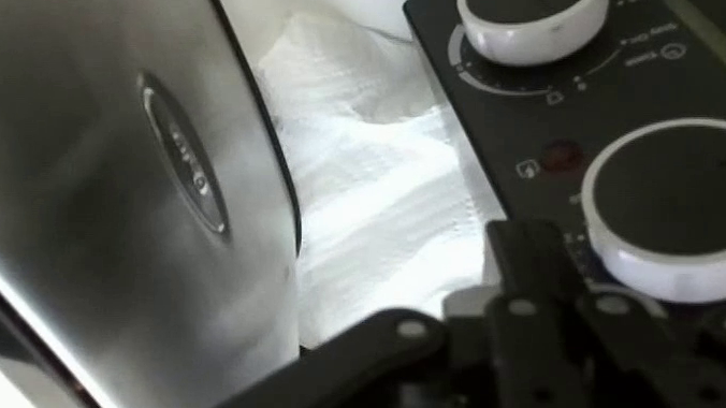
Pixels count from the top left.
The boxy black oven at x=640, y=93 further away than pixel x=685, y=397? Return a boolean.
True

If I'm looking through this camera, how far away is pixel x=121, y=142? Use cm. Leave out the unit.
15.2

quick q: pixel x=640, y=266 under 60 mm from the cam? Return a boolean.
False

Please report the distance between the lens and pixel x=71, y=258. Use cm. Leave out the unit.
13.0

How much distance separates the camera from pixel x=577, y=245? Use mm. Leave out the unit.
179

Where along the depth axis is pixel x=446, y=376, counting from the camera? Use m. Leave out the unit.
0.121

